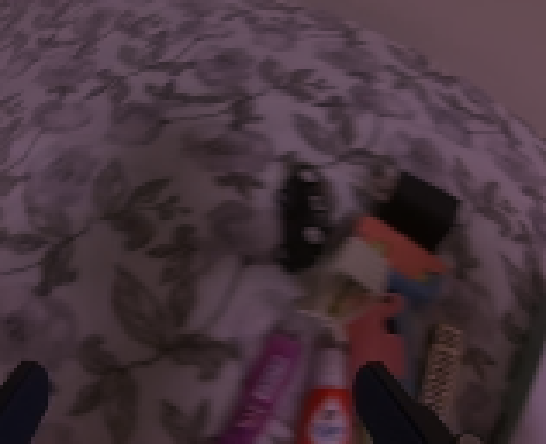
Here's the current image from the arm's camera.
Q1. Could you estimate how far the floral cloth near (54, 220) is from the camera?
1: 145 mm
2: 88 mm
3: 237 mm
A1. 3

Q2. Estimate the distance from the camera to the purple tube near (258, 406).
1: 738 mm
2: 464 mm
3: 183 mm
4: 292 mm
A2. 3

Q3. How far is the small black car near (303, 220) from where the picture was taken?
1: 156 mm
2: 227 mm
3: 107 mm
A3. 2

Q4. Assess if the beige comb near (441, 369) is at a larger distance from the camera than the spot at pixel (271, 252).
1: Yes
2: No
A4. 2

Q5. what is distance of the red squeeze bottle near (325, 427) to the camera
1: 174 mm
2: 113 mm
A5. 1

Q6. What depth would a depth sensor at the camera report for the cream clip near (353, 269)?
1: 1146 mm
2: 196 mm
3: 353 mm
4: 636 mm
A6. 2

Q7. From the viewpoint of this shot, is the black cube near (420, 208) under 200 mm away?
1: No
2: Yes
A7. 1

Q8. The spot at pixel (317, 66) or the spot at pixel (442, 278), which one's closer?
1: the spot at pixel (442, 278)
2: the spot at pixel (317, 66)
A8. 1

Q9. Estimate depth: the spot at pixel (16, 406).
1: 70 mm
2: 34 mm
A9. 1

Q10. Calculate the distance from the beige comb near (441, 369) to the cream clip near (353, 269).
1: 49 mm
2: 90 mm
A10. 2

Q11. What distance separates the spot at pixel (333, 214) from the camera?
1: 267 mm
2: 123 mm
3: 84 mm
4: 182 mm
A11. 1

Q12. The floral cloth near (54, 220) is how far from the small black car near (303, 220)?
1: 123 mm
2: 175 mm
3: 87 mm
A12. 2

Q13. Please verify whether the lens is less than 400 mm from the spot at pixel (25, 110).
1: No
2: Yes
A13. 2

